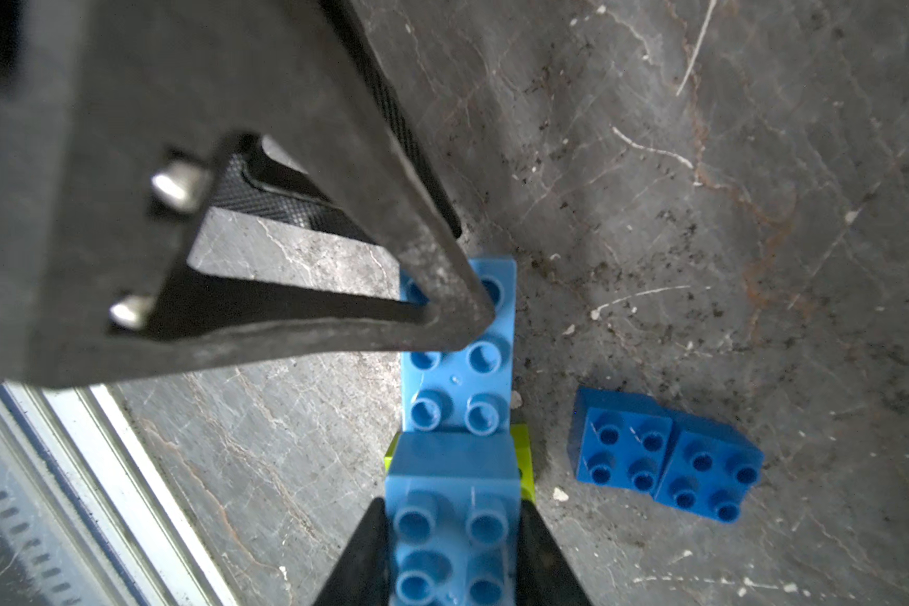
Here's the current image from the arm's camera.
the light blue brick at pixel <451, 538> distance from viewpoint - 83 mm
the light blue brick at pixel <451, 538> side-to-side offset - Left 2 mm
